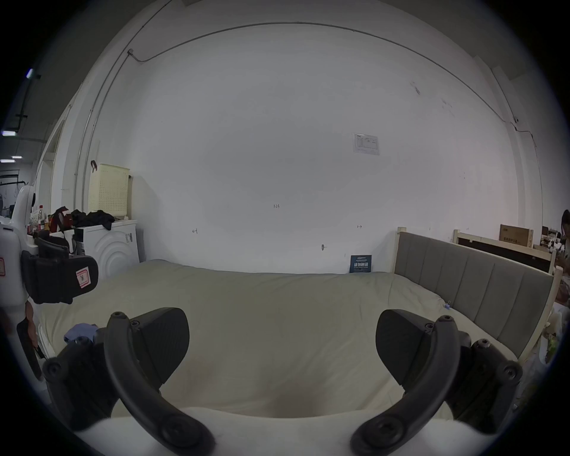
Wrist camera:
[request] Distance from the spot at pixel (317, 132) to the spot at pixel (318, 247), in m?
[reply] 0.839 meters
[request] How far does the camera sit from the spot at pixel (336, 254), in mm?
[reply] 1184 millimeters
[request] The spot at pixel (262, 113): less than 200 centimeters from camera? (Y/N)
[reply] Y
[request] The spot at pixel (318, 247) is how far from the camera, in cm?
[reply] 118.2 centimeters
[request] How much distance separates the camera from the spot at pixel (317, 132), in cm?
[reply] 110.1 centimeters
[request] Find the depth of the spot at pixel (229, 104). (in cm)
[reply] 108.4 centimeters
